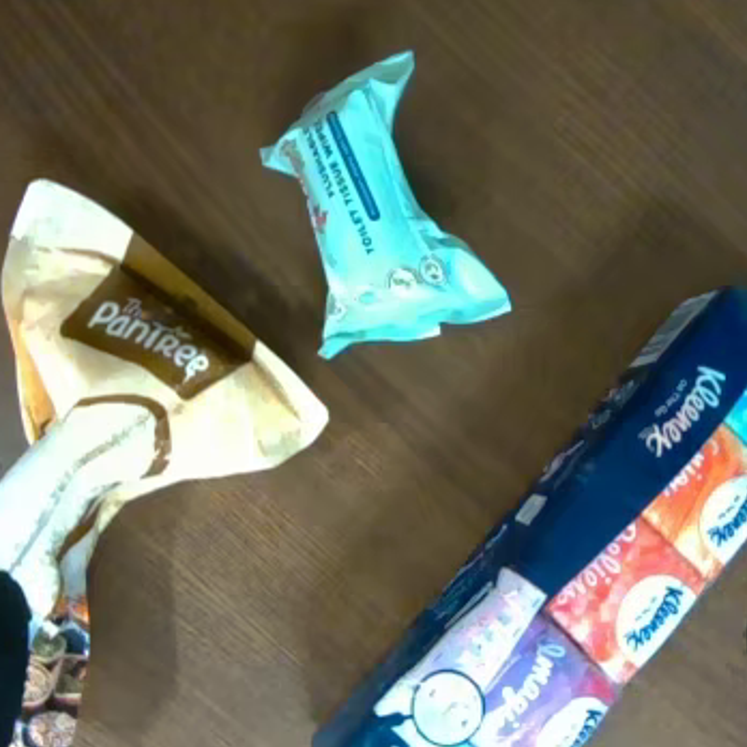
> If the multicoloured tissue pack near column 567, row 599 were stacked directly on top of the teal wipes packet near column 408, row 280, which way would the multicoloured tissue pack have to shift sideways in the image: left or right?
left
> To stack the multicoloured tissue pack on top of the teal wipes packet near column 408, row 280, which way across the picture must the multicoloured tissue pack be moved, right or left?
left
